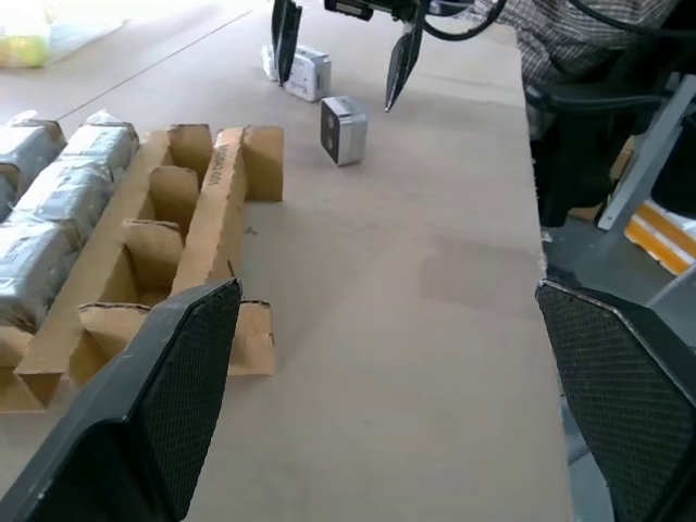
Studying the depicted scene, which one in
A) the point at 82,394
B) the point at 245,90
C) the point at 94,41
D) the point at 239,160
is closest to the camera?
the point at 82,394

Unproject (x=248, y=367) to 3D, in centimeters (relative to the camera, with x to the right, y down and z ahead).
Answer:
(-4.2, 4.4, 18.2)

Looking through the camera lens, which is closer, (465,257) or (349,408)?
(349,408)

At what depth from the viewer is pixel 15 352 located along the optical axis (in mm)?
161

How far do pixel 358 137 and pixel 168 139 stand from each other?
5.01 inches

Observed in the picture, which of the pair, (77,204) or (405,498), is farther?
(77,204)

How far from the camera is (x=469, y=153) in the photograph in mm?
347

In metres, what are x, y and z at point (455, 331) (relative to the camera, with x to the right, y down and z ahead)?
(0.051, 0.032, 0.206)

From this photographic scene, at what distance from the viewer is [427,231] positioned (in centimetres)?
26.8

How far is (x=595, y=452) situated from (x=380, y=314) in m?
0.14

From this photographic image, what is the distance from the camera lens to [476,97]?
0.44 meters

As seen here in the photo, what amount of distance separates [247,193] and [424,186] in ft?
0.40

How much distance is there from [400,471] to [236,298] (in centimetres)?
9.7

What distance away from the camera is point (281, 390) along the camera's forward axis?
7.13 inches

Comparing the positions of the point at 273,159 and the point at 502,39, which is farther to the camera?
the point at 502,39

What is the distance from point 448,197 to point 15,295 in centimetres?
24.6

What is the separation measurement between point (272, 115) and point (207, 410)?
13.11 inches

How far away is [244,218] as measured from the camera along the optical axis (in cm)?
26.5

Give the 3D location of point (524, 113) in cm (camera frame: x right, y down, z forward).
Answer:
(17.4, -14.9, 42.1)

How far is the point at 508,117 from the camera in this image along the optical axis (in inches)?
16.16

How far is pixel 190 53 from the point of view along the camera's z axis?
47.2cm

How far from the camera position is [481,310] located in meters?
0.22

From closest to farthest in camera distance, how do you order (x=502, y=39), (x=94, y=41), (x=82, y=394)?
1. (x=82, y=394)
2. (x=94, y=41)
3. (x=502, y=39)
